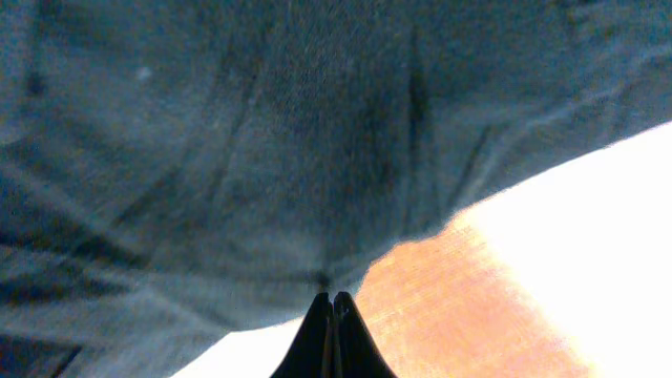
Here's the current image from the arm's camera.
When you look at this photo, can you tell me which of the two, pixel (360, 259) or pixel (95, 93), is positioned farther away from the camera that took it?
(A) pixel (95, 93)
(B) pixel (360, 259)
B
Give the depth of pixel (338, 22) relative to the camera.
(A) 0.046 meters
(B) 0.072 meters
B
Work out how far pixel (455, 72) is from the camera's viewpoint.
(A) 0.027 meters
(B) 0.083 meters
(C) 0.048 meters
B
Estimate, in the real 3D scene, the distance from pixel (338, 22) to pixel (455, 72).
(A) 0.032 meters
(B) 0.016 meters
A
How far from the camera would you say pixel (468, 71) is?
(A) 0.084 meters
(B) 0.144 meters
A
